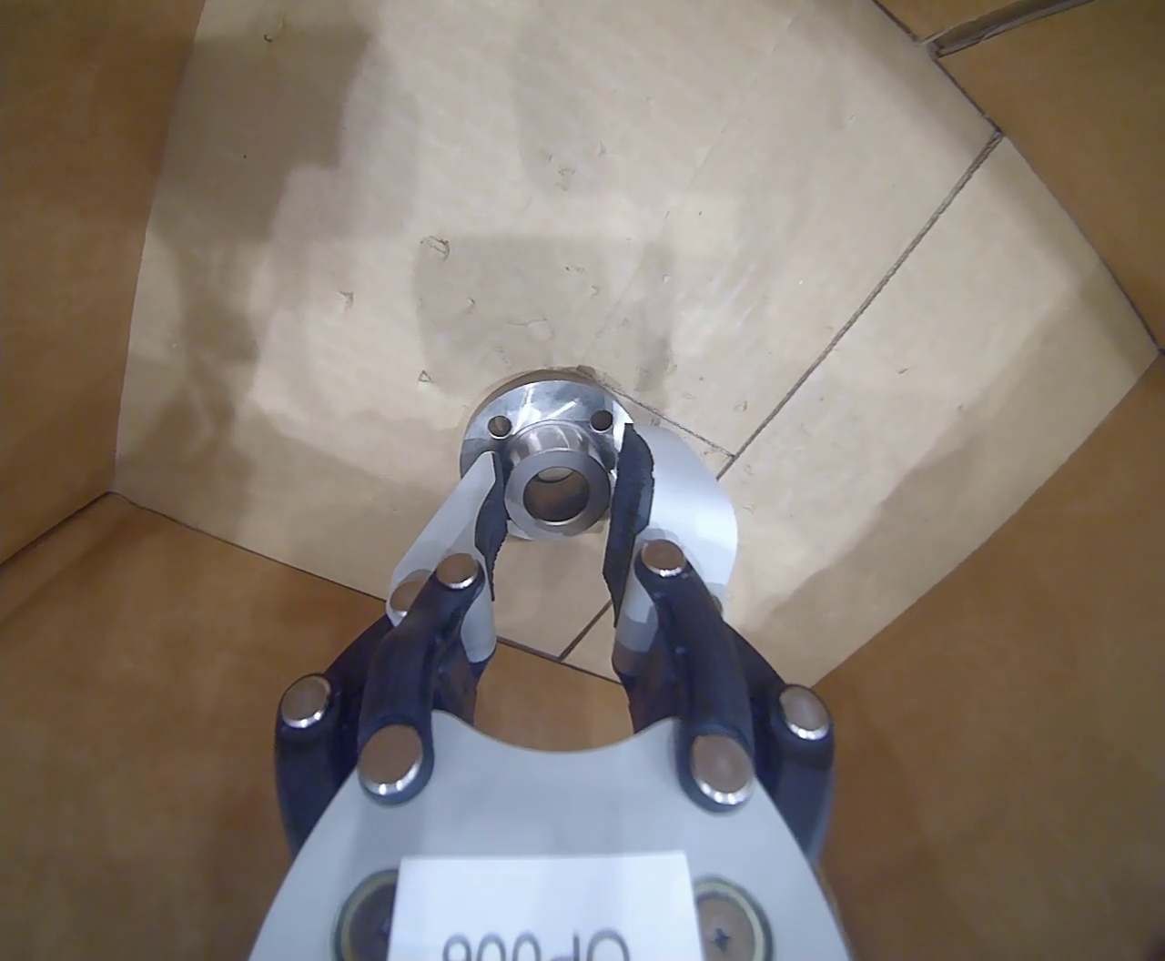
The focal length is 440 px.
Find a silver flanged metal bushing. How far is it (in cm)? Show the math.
Location: (556, 429)
Opposite edges: (520, 536), (561, 372)
Apparent size = √((561 - 520)² + (536 - 372)²) = 169 px
True size ≈ 4.8 cm
Distance from the camera = focal length · true size / apparent size = 440 · 4.8 / 169 = 12.5 cm
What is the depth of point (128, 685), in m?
0.10
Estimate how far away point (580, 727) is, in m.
0.17
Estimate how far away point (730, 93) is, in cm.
9.7
